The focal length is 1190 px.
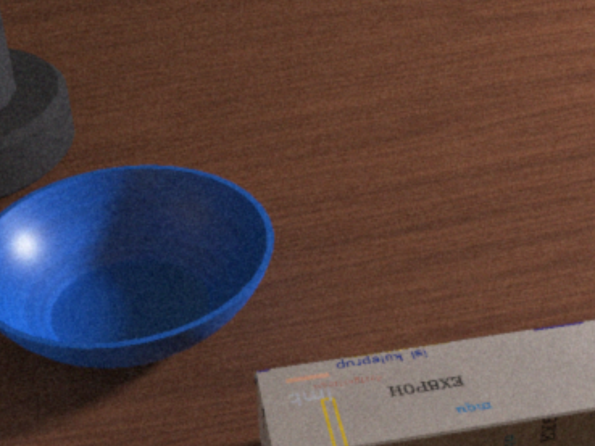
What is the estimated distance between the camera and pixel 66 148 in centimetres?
65.3

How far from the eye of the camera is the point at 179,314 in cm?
53.2

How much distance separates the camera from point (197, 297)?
0.542m

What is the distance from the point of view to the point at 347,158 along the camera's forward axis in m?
0.641
